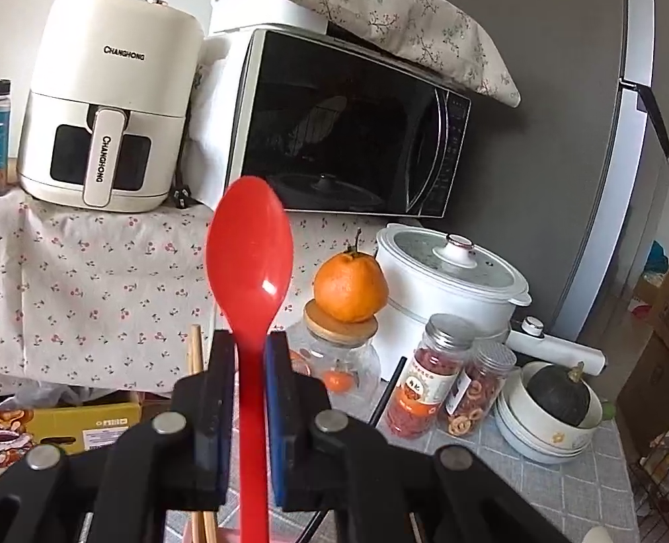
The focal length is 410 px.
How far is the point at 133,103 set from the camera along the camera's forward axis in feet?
1.396

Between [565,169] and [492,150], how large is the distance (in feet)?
0.627

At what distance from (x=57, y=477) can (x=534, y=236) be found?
35.31 inches

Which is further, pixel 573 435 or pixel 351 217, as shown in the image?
pixel 351 217

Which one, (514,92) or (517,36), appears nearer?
(514,92)

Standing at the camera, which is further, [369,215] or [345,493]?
[369,215]

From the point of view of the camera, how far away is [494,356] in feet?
1.514

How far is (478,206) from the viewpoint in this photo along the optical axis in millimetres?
906

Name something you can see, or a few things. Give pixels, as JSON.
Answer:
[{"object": "red spoon", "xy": [250, 255]}]

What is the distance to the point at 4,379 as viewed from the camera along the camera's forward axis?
0.422 metres

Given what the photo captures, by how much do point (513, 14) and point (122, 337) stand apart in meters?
1.038

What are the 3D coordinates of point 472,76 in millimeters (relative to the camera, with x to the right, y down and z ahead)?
(262, -334, 636)

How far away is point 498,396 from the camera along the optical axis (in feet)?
1.714

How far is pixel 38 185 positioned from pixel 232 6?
15.91 inches

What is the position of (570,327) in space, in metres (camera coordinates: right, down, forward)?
(0.500, 0.123, 0.741)

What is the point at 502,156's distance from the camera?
845 millimetres

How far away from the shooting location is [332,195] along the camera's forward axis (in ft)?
2.031

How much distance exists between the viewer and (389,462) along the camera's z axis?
2.75 inches
